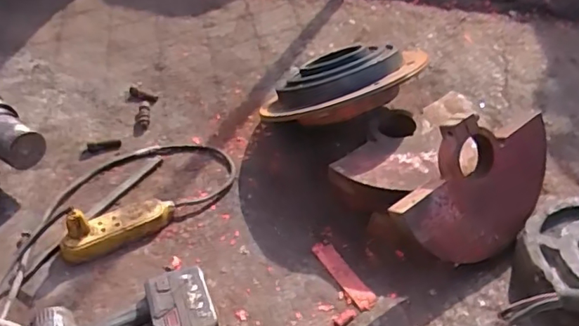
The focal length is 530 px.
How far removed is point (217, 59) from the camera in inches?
51.07

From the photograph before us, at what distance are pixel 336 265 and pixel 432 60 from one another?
608mm

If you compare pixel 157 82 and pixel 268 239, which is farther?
pixel 157 82

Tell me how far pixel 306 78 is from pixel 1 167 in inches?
24.28

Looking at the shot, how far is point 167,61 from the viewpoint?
129.6cm

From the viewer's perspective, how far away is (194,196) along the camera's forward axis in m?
0.987

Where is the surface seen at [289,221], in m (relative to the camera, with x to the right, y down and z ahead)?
(0.001, 0.103, 0.933)

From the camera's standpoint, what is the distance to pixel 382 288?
0.839 metres

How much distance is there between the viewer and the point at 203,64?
4.218 ft

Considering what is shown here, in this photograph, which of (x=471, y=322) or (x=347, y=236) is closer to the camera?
(x=471, y=322)

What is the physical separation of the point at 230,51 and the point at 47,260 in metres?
0.681

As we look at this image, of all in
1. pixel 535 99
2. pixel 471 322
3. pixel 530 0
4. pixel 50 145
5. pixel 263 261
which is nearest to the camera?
pixel 471 322

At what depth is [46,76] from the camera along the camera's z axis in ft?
4.157

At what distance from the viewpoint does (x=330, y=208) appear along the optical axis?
0.921 meters

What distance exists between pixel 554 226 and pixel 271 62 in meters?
0.730

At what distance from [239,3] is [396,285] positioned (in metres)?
0.943

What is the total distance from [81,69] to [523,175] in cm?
102.5

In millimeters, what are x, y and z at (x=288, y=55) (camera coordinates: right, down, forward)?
(-3, -256, 1270)

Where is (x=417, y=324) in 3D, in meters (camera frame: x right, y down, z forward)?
(0.192, 0.242, 0.796)

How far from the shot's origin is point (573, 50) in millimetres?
1278

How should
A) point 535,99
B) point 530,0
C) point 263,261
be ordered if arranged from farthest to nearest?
1. point 530,0
2. point 535,99
3. point 263,261

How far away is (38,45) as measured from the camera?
1.341 metres

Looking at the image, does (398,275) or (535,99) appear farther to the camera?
(535,99)
